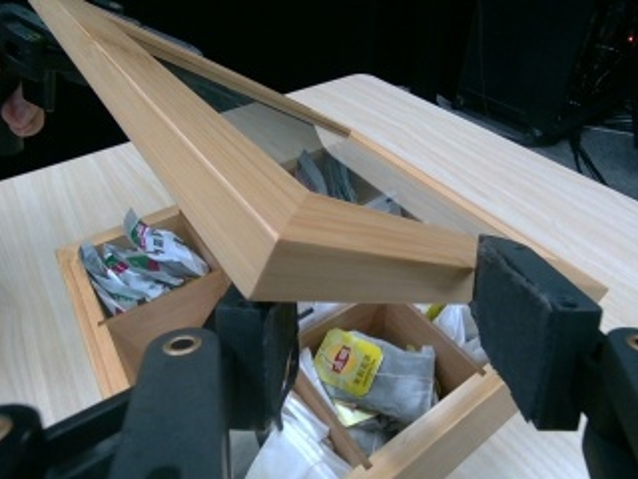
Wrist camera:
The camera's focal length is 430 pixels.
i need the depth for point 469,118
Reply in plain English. The distance between the lens and point 469,118 is 178.7 centimeters.
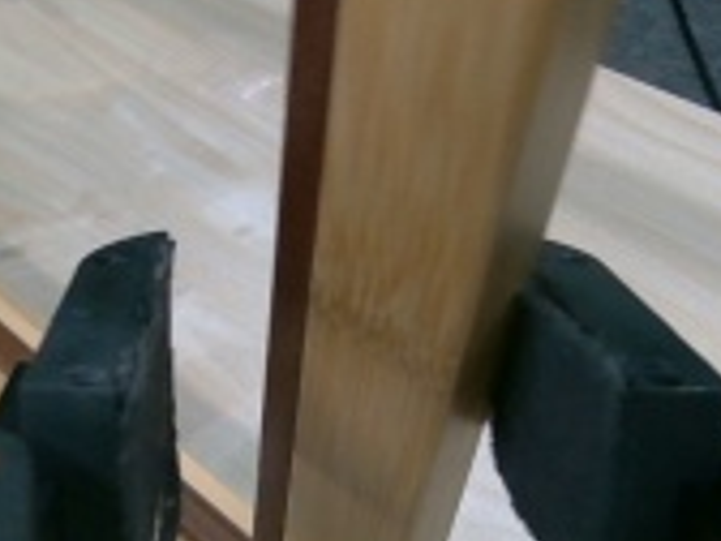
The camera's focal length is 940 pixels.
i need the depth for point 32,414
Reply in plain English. The distance between the lens and point 32,414 is 7.0 centimeters.
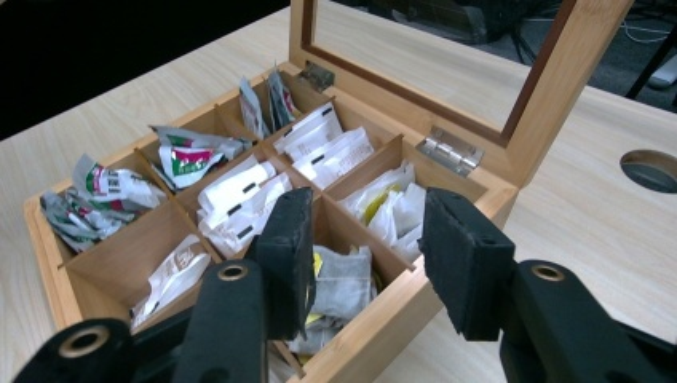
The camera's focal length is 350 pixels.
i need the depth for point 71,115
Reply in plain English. The distance between the lens and point 71,115 is 44.2 centimeters.
